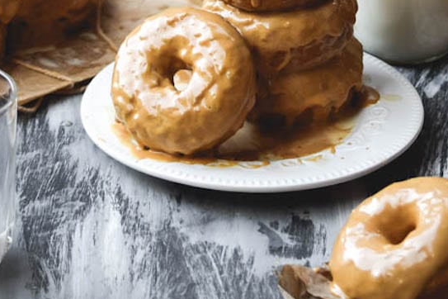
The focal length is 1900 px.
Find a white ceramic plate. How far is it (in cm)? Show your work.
Position in the image: (277, 174)
Edge pixels: (102, 150), (417, 135)
Size in the image = sqrt((417 - 102)**2 + (150 - 135)**2) = 315 px
Physical size ~ 17.8 cm
Distance = focal length * physical size / size in the image = 1900 * 17.8 / 315 = 107.4 cm
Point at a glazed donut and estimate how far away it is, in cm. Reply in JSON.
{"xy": [411, 249], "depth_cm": 95.3}
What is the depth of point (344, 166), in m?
1.061
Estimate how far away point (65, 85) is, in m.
1.158
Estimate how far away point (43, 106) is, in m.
1.150
